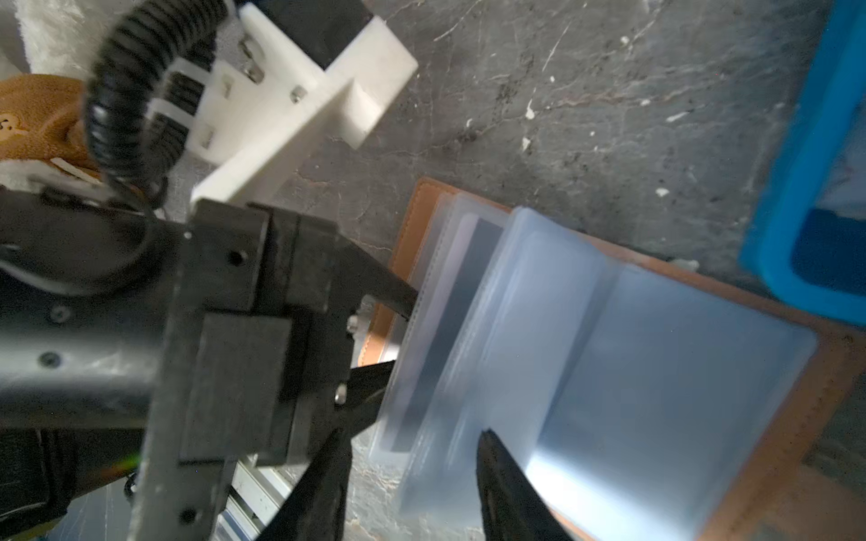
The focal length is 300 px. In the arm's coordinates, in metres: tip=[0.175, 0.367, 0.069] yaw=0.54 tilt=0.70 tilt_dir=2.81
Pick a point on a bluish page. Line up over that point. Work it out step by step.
Bluish page: at (655, 373)
Where the gripper would land: (473, 393)
Error right in the image ≈ 0.069 m
Error up in the image ≈ 0.017 m
Image right, in the arm's axes = (cos(yaw), sin(yaw)) = (cos(0.54), sin(0.54)) = (0.858, 0.514)
Image up, in the arm's axes = (-sin(yaw), cos(yaw)) = (-0.514, 0.858)
Move = error right × image right + error up × image up = 0.069 × (0.858, 0.514) + 0.017 × (-0.514, 0.858) = (0.050, 0.050) m
New position = tip + move = (0.175, 0.367) + (0.050, 0.050) = (0.225, 0.417) m
Distance to move = √(0.050² + 0.050²) = 0.071 m
Already lined up (within 0.02 m)? 0.071 ≥ 0.02, so no
